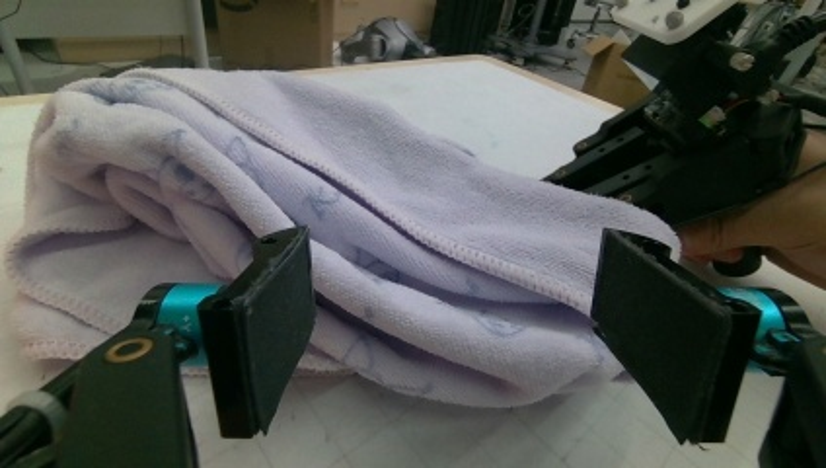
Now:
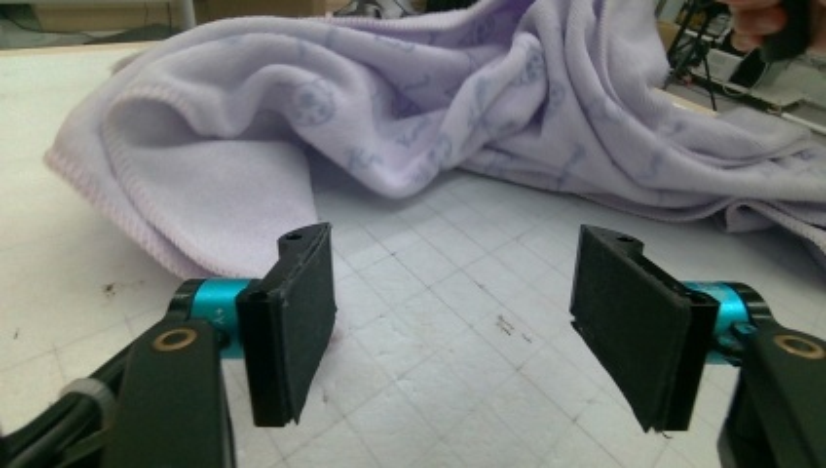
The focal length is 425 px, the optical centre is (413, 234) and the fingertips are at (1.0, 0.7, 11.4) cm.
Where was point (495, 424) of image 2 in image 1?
[486, 462]
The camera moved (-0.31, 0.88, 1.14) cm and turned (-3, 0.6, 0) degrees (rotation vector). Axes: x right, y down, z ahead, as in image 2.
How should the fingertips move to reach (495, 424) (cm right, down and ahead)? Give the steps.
In image 1: (486, 462)
Lens distortion: small
Corrected for the turn = (486, 462) rotated by (3, -0.6, 0) degrees = (480, 434)
Disparity in x = 480 - 495 = -15 px
Pixels from centre = 480 - 413 = 67 px
Depth = (focal length * move right - pixels from centre * move ahead) / disparity = (425 * (-0.31) - 67 * 1.14) / (-15) = (-131.75 - 76.38) / (-15) = -208.13 / (-15) = 13.9 cm
Right of the camera = (x - centre x) * depth / focal length = (495 - 413) * 13.9 / 425 = 2.7 cm
Down from the camera = (y - centre y) * depth / focal length = (424 - 234) * 13.9 / 425 = 6.2 cm
From the fingertips = (right, down, depth) - fingertips = (2.7, 6.2, 13.9) - (1.0, 0.7, 11.4) = (1.7, 5.5, 2.5) cm
Between the fingers? no
